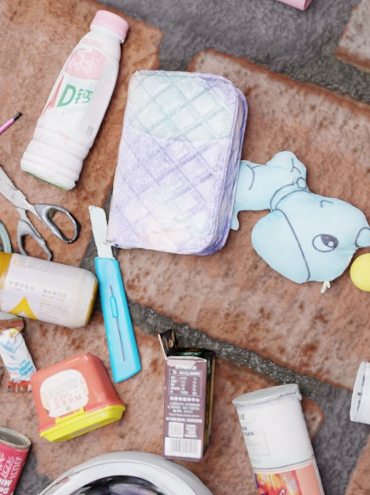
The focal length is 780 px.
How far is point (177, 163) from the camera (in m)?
0.808
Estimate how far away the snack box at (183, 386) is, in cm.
82.7
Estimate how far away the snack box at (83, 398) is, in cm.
87.3
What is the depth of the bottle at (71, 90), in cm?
87.6
